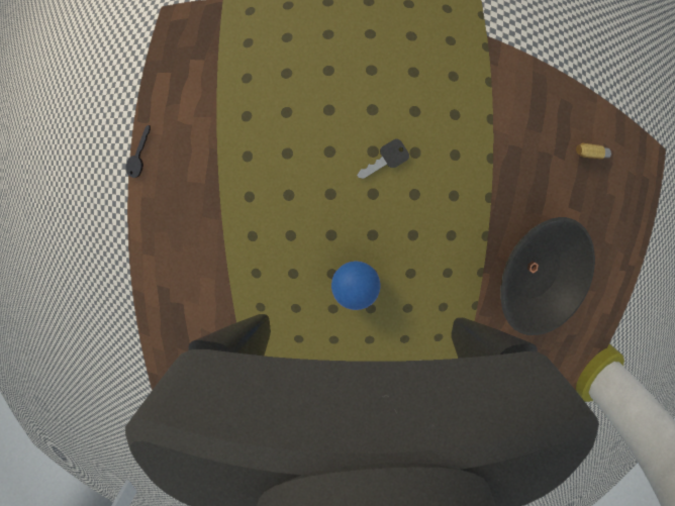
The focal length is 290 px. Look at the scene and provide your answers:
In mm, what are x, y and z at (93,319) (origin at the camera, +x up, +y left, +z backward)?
(-332, 1214, -1062)

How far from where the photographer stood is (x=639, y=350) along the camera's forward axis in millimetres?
1007

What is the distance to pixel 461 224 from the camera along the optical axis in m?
0.236

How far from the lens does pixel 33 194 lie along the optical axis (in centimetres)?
88.4

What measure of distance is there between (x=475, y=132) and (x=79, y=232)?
1.452 m

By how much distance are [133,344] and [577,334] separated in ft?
5.013

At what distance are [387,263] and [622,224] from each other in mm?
298

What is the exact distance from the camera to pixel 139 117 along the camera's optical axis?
0.218 meters

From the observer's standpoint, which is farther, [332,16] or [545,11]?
[545,11]

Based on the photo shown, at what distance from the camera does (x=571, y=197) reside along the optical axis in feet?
0.730

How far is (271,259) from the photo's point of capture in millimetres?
253

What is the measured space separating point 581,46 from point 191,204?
135.1 centimetres

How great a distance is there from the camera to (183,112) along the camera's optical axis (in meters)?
0.217

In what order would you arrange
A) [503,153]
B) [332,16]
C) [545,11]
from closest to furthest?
[332,16] < [503,153] < [545,11]

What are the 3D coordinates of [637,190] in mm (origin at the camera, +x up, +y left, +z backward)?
(75, -361, -211)

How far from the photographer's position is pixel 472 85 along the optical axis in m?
0.200

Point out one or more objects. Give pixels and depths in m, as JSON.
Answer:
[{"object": "key", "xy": [387, 158], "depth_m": 0.221}, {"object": "ball", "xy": [356, 285], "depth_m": 0.215}, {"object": "bowl", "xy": [552, 279], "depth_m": 0.244}, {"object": "plug", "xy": [593, 150], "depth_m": 0.193}]

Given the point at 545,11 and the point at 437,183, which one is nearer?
the point at 437,183
